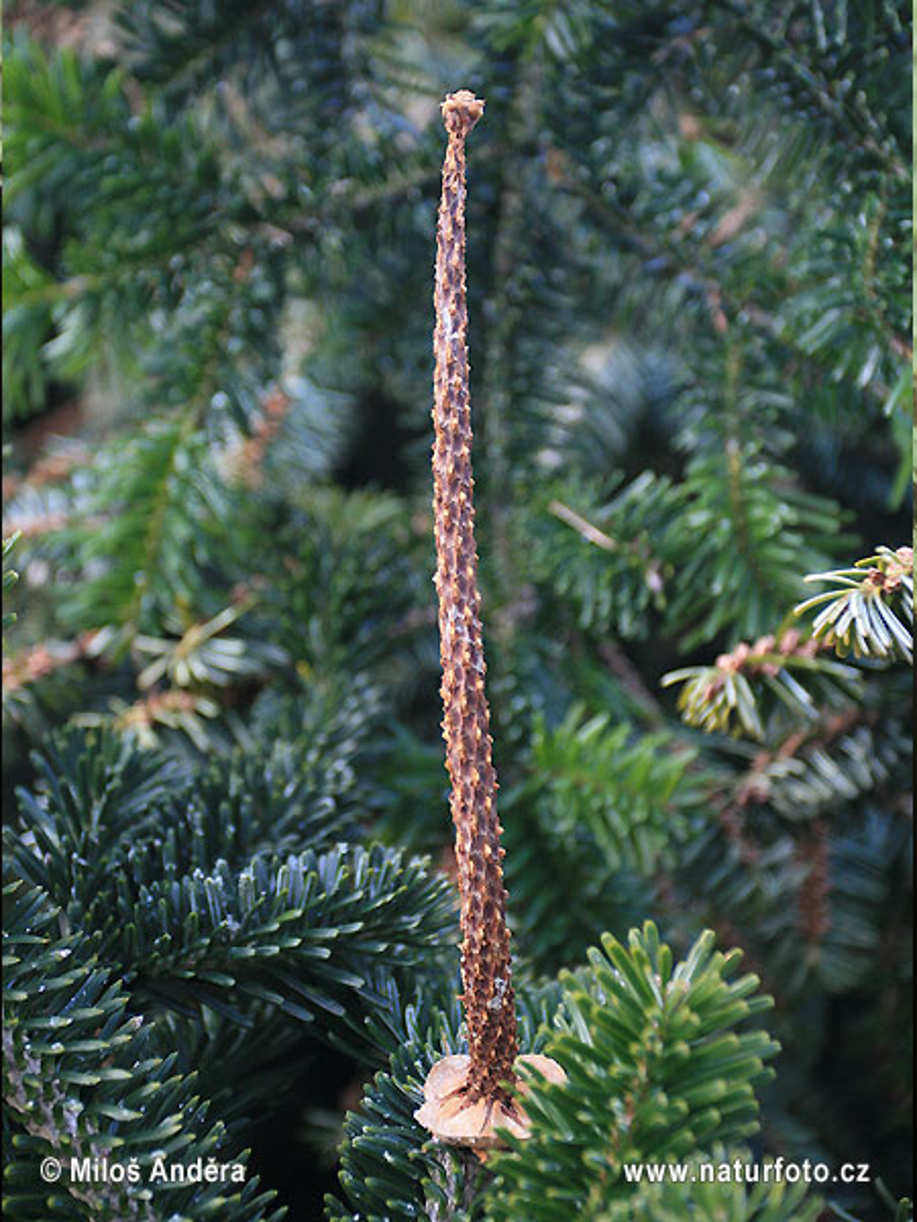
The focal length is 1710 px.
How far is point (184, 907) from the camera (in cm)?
28.1
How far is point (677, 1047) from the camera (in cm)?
22.8
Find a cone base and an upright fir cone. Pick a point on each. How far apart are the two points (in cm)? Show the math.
Cone base: at (477, 1113), depth ≈ 24.8 cm
Upright fir cone: at (465, 726), depth ≈ 24.7 cm
Offset in the image plane ≈ 5.6 cm
Depth offset = 24.8 - 24.7 = 0.1 cm
Total distance = sqrt(offset in the image plane^2 + depth offset^2) = sqrt(5.6^2 + 0.1^2) = 5.6 cm
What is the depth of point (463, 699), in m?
0.247
